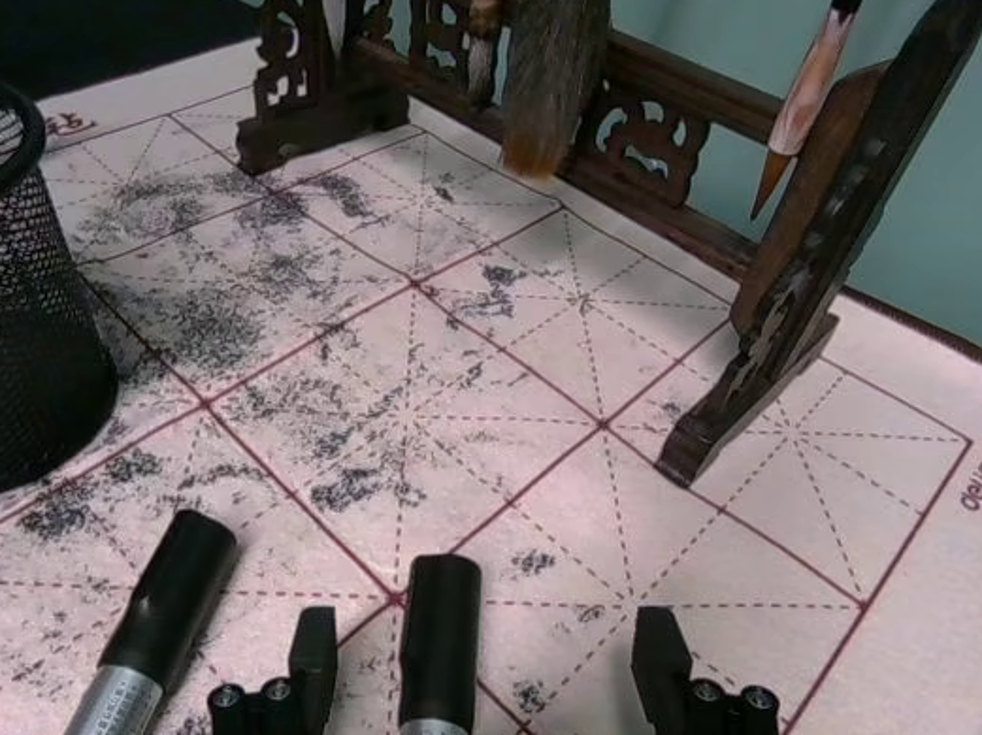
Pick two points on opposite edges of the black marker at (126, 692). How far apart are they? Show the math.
True size ≈ 1.7 cm
Edges: (95, 677), (157, 708)
Size in the image = √((157 - 95)² + (708 - 677)²) = 69 px
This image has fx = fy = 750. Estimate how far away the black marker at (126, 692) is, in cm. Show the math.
Distance = focal length × true size / size in the image = 750 × 1.7 / 69 = 18.5 cm
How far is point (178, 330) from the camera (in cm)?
28.4
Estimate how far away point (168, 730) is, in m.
0.185
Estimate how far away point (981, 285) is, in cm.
30.4
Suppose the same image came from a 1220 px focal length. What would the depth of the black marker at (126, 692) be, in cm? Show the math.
Distance = focal length × true size / size in the image = 1220 × 1.7 / 69 = 30.1 cm
